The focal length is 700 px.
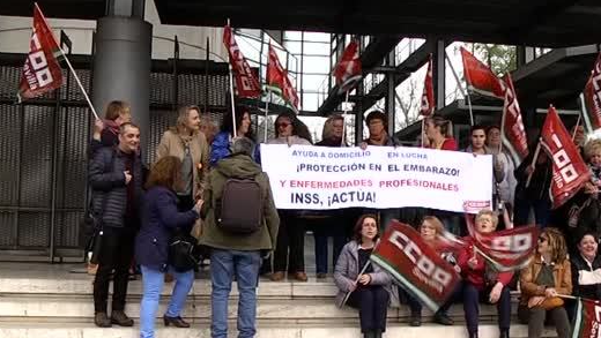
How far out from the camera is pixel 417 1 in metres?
10.2

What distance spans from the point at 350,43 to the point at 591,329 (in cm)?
537

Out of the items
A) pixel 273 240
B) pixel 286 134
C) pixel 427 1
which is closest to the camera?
pixel 273 240

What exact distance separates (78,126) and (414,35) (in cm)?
572

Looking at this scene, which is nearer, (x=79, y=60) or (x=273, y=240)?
(x=273, y=240)

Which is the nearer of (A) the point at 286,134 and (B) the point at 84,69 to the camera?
(A) the point at 286,134

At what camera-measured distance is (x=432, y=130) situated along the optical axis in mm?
8779

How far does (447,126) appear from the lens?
910 cm

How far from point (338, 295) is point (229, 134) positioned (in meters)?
2.34

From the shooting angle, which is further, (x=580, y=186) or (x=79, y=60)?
(x=79, y=60)

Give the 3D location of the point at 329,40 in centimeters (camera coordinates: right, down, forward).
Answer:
(150, -642, 3519)

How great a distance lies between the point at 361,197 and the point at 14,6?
6.63 meters

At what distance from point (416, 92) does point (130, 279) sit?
33.7 m

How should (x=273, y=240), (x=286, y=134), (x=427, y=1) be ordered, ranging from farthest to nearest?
1. (x=427, y=1)
2. (x=286, y=134)
3. (x=273, y=240)

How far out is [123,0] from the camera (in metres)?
10.1

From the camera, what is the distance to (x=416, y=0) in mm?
10148

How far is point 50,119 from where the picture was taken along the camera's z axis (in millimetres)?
11796

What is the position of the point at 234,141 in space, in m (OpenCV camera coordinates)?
(-0.70, -0.29, 7.60)

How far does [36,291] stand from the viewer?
7.92 meters

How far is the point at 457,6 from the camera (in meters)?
10.3

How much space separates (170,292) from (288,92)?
3.58m

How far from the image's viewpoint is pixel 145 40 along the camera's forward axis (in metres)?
10.1

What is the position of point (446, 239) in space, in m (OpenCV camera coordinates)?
(1.59, 0.77, 7.49)
